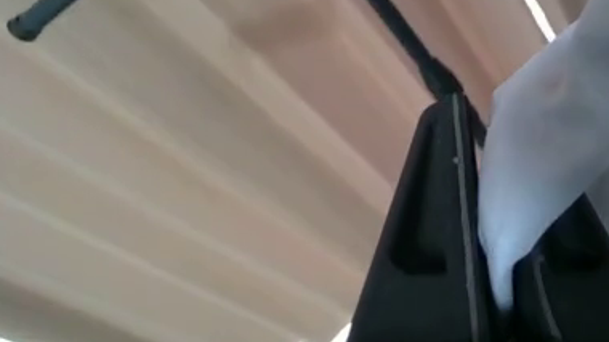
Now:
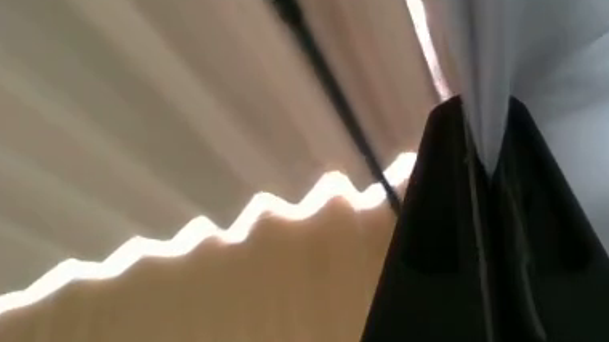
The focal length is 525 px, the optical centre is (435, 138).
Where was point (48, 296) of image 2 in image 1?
out of view
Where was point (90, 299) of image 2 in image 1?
out of view
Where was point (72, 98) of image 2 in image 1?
[297, 207]
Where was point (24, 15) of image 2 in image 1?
[260, 148]
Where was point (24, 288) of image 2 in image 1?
out of view
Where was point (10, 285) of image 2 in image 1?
out of view
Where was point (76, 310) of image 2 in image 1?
out of view
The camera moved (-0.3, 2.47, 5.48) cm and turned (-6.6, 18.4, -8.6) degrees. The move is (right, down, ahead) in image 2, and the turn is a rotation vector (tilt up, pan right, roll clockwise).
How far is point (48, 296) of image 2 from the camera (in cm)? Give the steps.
Match in image 1: out of view, so can't triangulate
Estimated depth: about 140.8 cm
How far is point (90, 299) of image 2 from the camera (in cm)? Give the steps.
Match in image 1: out of view, so can't triangulate
Estimated depth: about 137.7 cm
